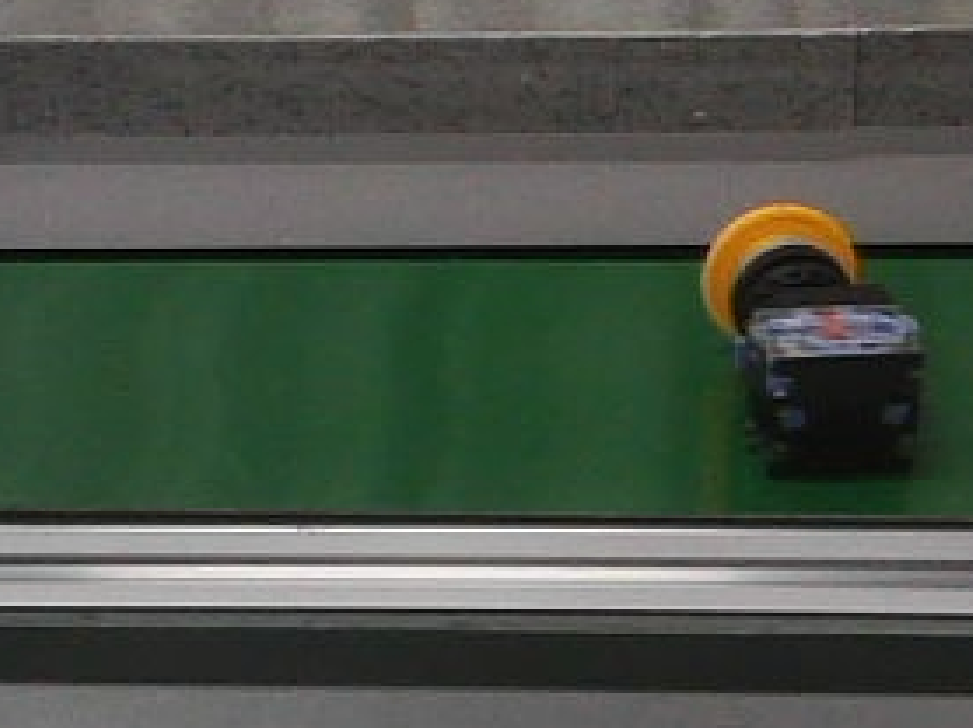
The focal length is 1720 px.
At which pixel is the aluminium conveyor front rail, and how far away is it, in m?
(29, 572), 0.369 m
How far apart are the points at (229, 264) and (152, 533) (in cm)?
13.8
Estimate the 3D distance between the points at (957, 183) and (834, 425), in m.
0.34
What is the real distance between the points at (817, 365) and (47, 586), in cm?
17.1
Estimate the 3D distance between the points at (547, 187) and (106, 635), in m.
0.31
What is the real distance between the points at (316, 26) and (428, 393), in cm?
28.7
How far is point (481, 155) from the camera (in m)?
0.69
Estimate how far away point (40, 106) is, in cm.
66.5
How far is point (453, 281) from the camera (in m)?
0.48
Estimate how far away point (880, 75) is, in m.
0.65
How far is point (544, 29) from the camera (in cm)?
64.8
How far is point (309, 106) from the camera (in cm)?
66.1
